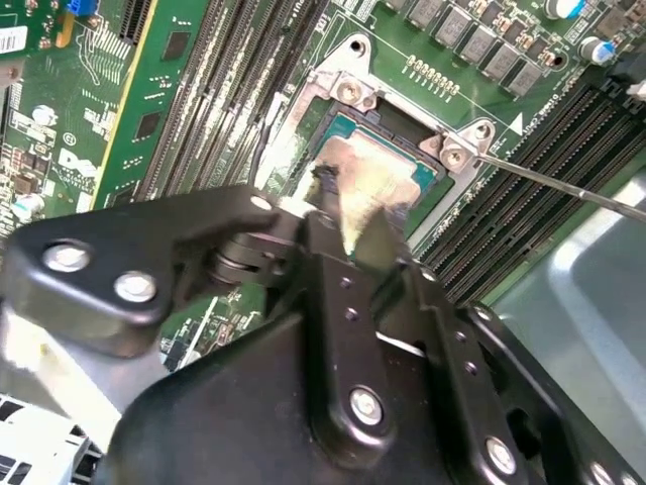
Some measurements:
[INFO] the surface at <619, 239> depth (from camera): 0.16 m.
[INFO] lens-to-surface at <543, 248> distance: 0.17 m.
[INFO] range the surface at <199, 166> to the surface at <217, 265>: 0.07 m.
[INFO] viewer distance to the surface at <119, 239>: 0.07 m.
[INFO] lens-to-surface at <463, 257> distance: 0.18 m.
